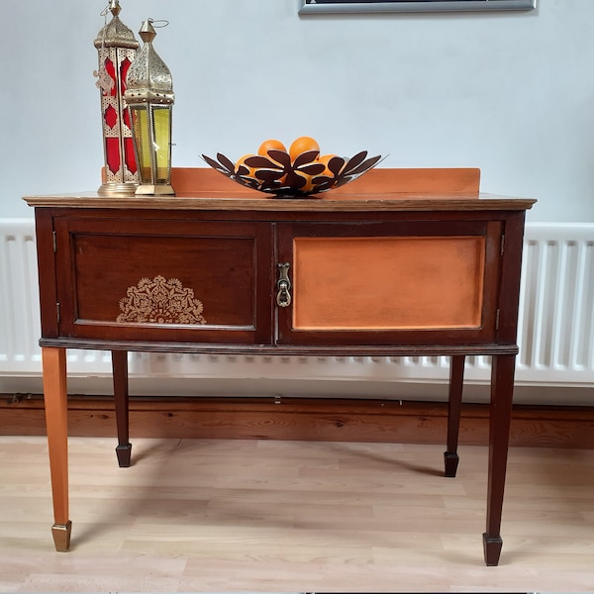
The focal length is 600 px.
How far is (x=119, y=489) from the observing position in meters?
1.47

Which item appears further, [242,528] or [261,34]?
[261,34]

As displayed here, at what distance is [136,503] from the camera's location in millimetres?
1409

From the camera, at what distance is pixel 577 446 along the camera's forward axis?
5.57ft

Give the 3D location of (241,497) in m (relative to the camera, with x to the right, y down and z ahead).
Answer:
(-0.13, 0.48, 1.44)

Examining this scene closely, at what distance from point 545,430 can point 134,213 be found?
1.29 metres

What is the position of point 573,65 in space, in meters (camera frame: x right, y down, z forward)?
(0.71, -0.60, 1.54)

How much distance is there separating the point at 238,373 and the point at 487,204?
86cm

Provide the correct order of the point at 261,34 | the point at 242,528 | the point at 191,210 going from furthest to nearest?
1. the point at 261,34
2. the point at 242,528
3. the point at 191,210

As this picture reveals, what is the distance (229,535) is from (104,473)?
0.44 m

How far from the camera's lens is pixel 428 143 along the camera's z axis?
1586 mm

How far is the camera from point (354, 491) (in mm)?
1462

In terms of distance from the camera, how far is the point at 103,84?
1.19m

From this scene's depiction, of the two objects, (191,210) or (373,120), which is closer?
(191,210)

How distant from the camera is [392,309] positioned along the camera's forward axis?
1.07 m

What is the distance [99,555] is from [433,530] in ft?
2.31

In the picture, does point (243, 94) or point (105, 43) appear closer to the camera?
point (105, 43)

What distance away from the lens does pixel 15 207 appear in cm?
169

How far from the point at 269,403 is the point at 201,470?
0.28 metres

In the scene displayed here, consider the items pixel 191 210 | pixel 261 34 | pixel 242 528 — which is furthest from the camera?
pixel 261 34

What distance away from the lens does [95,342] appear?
1117 mm

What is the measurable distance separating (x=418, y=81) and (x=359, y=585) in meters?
1.21

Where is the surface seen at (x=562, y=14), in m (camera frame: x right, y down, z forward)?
(0.67, -0.72, 1.52)
